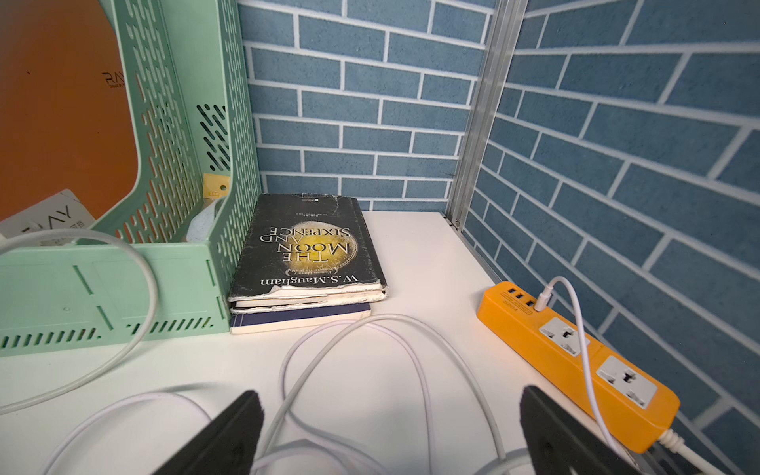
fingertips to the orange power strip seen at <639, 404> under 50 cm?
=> Yes
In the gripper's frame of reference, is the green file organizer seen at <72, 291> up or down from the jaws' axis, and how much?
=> Down by 2.7 cm
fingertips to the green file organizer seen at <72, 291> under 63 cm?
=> Yes
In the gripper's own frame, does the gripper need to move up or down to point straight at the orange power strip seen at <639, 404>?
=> Down
